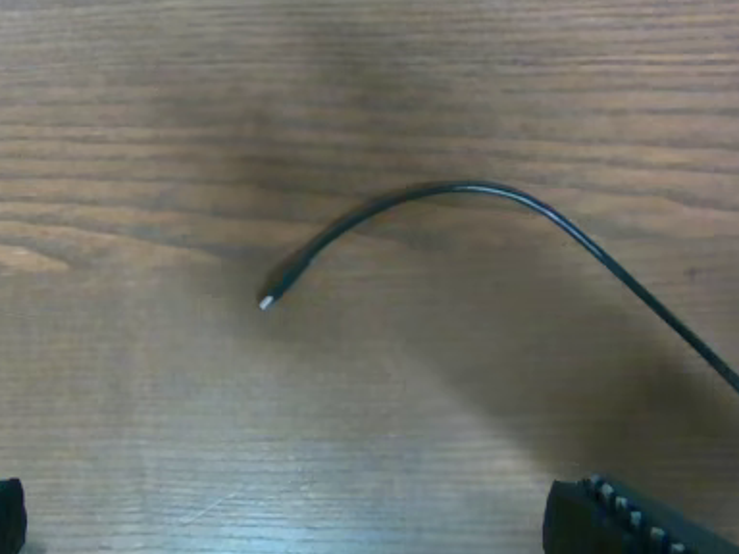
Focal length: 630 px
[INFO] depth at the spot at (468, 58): 320 mm
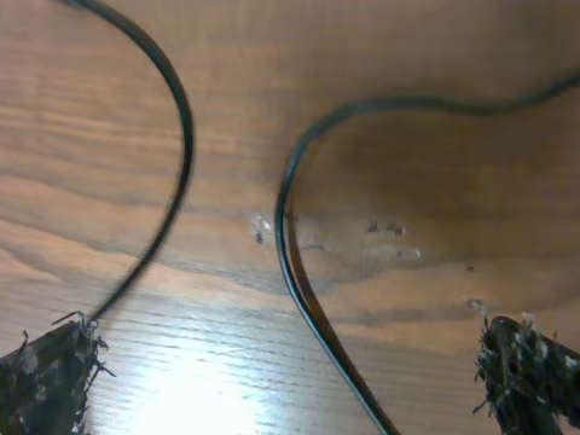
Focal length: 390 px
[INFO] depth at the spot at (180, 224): 198 mm
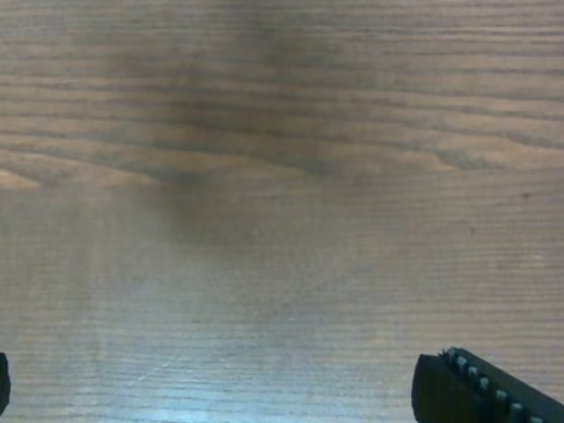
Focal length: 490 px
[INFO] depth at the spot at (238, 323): 279 mm
